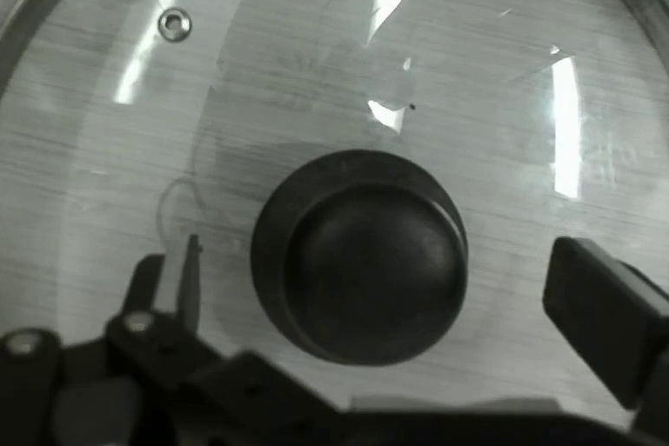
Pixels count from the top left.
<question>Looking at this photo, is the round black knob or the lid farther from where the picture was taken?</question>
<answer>The lid.</answer>
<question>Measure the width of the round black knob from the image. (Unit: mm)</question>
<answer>58 mm.</answer>
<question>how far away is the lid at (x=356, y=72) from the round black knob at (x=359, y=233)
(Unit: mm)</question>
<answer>68 mm.</answer>
